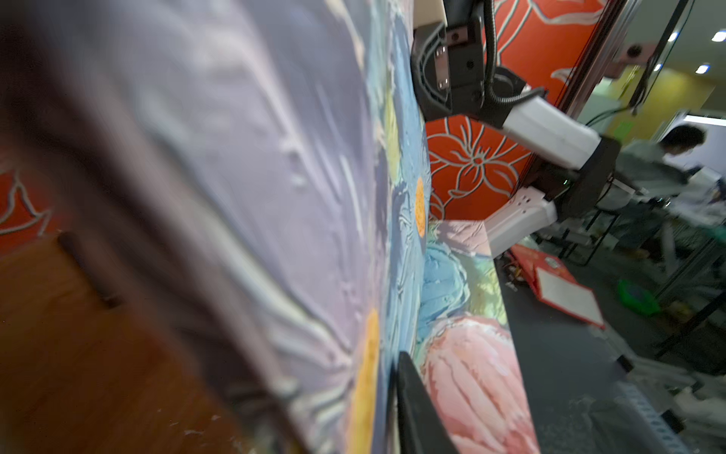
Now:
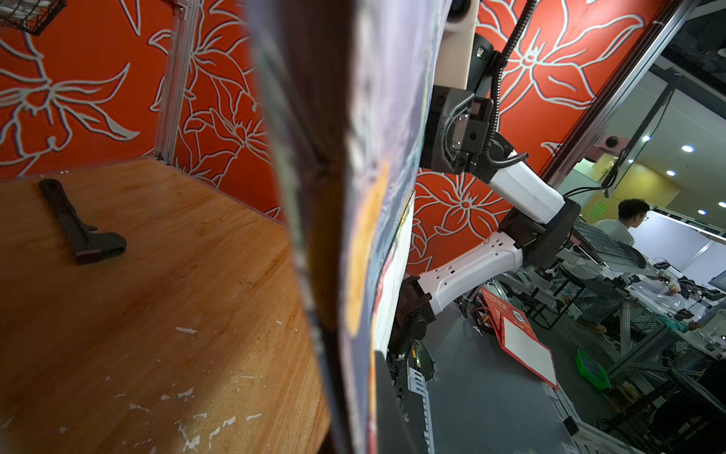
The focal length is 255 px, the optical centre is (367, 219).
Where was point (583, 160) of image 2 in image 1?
[602, 80]
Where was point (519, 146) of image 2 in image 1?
[530, 81]
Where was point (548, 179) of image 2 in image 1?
[566, 112]
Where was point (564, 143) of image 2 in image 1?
[578, 66]
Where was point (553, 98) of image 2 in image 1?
[558, 18]
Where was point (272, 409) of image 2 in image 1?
hidden
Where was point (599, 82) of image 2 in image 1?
out of view
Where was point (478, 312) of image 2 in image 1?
[509, 268]
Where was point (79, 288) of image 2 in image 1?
[116, 331]
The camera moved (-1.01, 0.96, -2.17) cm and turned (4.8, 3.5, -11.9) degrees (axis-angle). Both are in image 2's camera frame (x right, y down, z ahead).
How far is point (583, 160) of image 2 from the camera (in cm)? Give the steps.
Match in image 1: (602, 80)
Lens distortion: small, but non-square pixels can throw off triangulation
Depth by eye ~ 64.9 cm
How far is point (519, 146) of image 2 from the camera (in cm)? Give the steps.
Match in image 1: (530, 81)
Lens distortion: small, but non-square pixels can throw off triangulation
Depth by eye ~ 65.8 cm
